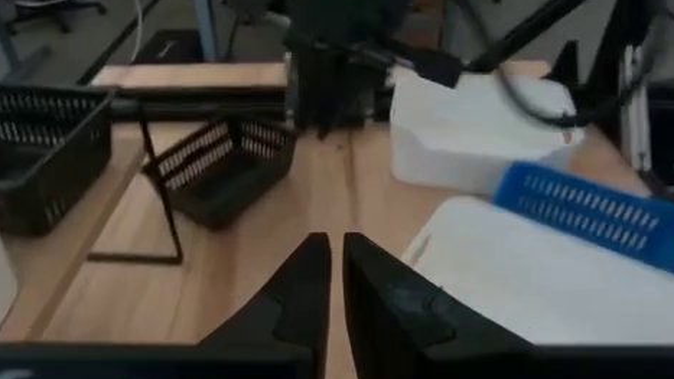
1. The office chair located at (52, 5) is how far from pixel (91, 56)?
922 millimeters
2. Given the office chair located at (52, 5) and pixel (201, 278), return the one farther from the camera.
The office chair located at (52, 5)
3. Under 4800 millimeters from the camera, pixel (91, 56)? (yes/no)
Yes
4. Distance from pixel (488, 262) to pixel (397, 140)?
170 millimeters
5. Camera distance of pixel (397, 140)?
533 millimeters
